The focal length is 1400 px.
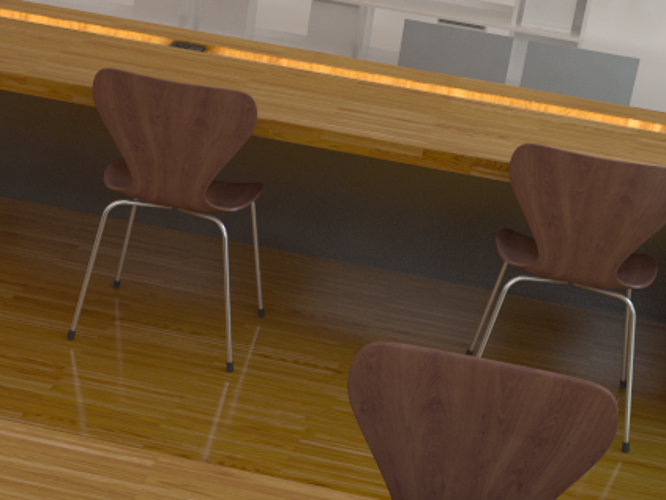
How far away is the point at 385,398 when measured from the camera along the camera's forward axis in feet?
6.65

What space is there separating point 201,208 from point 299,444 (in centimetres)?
62

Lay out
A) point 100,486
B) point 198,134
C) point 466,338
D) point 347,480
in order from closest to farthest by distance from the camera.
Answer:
point 100,486
point 347,480
point 198,134
point 466,338

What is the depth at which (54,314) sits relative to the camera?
3.59 metres

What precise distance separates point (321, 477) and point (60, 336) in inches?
33.5

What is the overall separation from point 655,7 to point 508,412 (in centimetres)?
939

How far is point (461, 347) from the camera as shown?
375 cm

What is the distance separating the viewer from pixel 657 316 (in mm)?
4106

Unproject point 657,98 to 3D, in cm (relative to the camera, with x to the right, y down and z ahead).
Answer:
(215, -100, 940)

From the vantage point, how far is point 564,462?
201 centimetres

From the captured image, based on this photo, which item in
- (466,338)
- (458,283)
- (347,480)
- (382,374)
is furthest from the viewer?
(458,283)

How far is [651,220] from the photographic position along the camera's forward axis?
10.3 feet

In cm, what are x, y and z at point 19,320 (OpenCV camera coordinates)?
(-79, 18, 353)

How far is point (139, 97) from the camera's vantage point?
127 inches

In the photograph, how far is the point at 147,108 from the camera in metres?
3.23

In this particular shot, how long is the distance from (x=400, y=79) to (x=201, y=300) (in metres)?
0.82

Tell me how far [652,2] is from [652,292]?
7.26 metres

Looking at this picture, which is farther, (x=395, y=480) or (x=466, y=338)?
(x=466, y=338)

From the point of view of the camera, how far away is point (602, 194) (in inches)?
123

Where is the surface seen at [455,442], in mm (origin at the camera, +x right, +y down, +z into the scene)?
(179, 282, 2035)

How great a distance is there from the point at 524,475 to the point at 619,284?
128 cm

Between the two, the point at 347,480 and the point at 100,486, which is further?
the point at 347,480

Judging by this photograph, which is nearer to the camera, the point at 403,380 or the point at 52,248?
the point at 403,380
